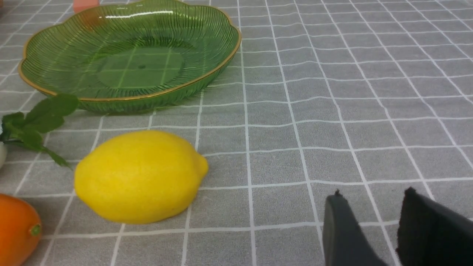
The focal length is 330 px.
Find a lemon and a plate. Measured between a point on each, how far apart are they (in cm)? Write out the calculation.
Lemon: at (140, 176), depth ≈ 21.6 cm
Plate: at (129, 62), depth ≈ 42.6 cm
Gap in the image plane ≈ 14.4 cm
Depth gap = 42.6 - 21.6 = 21.0 cm
Distance = sqrt(gap in the image plane^2 + depth gap^2) = sqrt(14.4^2 + 21.0^2) = 25.5 cm
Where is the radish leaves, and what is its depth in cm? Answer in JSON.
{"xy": [36, 122], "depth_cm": 30.3}
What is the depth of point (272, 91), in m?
0.372
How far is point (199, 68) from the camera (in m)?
0.409
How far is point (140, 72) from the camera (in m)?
0.410
